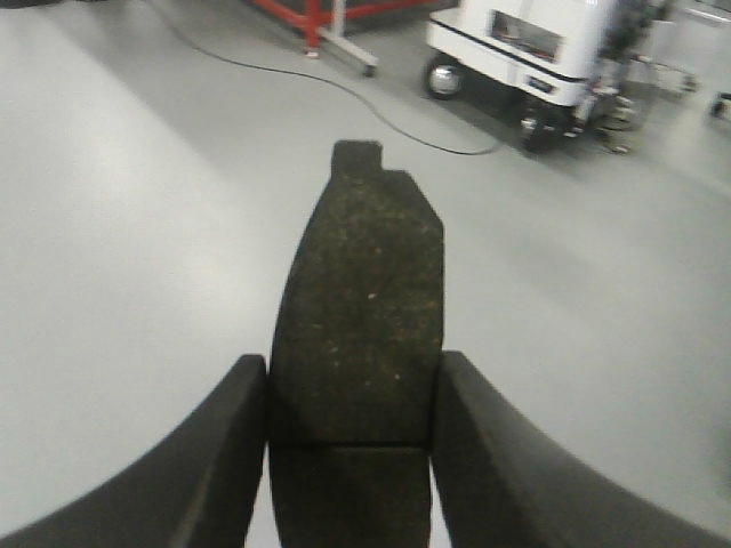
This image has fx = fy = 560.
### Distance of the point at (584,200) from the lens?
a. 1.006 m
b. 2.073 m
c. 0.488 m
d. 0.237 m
b

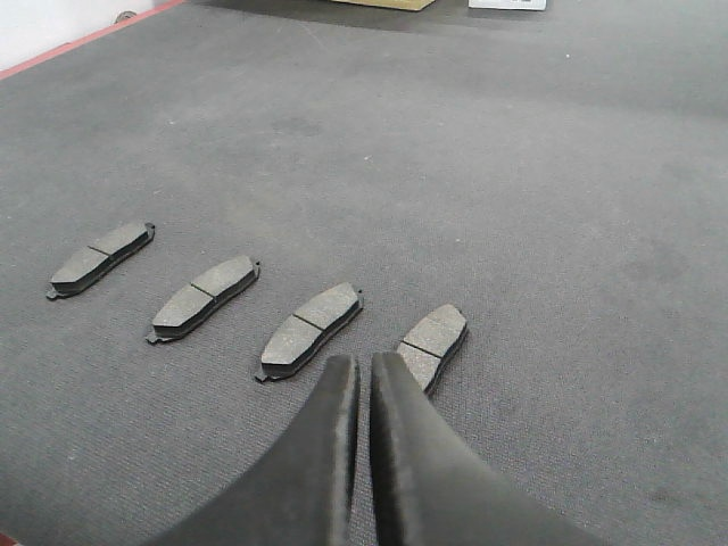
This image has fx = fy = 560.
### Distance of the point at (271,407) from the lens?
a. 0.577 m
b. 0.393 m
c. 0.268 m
b

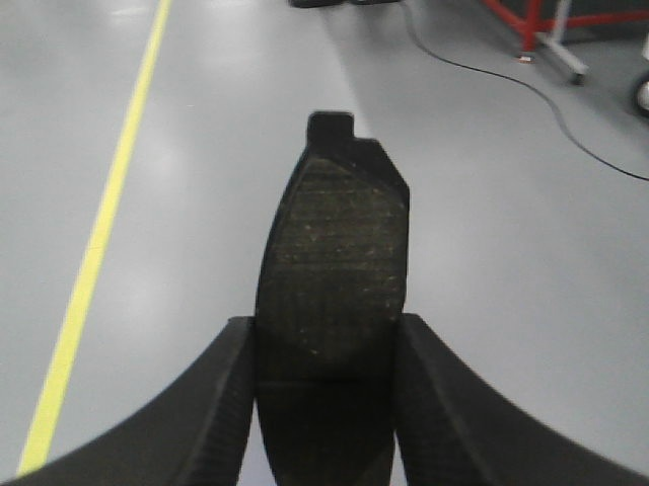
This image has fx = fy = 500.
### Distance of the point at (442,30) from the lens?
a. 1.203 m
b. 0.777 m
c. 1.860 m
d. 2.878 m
d

